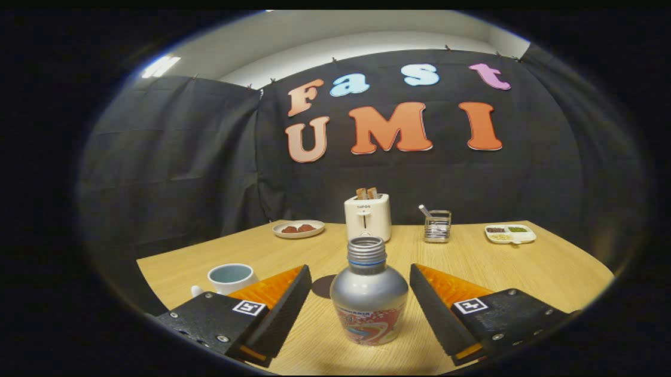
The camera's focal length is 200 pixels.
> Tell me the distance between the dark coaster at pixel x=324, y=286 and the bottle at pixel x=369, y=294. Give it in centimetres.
around 22.6 cm
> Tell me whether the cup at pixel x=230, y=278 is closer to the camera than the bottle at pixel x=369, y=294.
no
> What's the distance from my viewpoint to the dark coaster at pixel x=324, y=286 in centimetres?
around 32.9 cm
